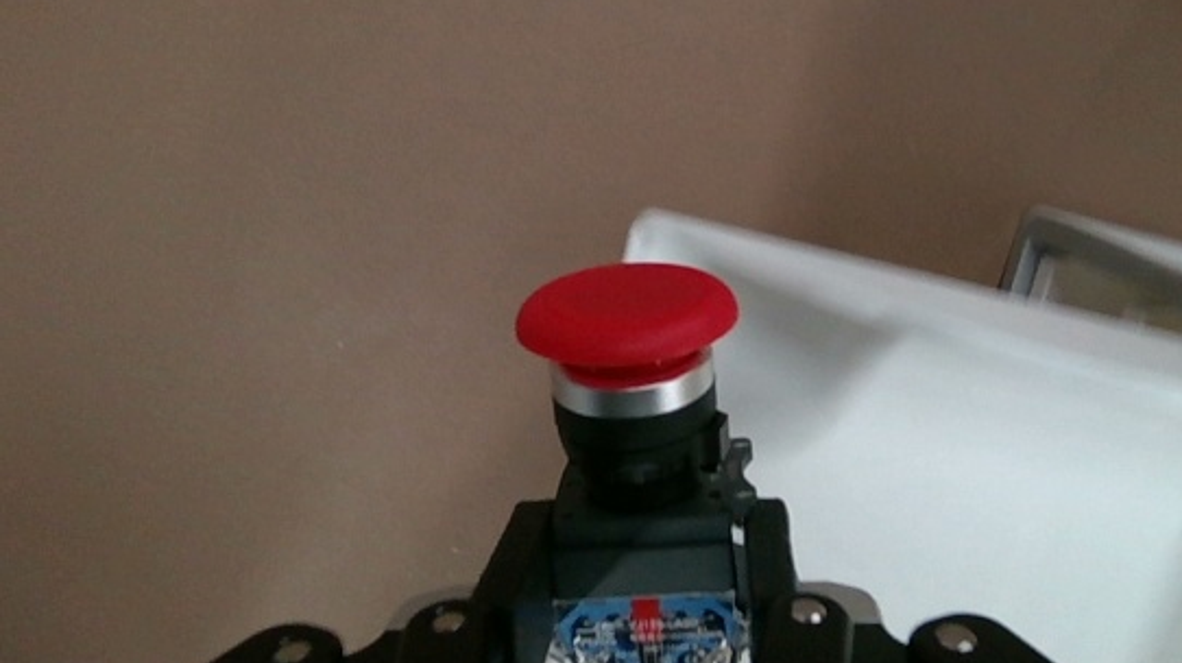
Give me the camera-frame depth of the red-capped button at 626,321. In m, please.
0.137 metres.

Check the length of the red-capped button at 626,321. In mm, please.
36 millimetres.

